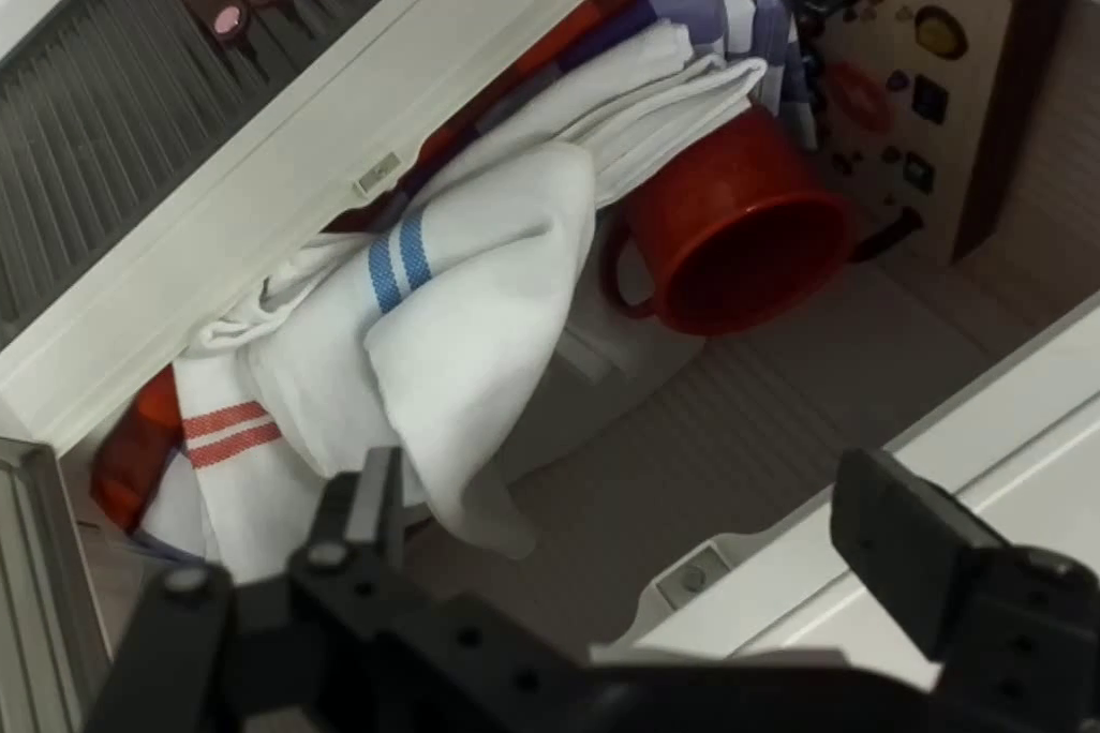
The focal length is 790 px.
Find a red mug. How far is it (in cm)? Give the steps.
Position in the image: (762, 258)
Edges: (632, 316), (812, 170)
Apparent size = sqrt((812 - 632)**2 + (316 - 170)**2) = 232 px
Real size ~ 10.3 cm
Distance = focal length * real size / apparent size = 790 * 10.3 / 232 = 35.1 cm
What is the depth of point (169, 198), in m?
0.358
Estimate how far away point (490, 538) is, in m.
0.354
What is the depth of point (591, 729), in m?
0.076
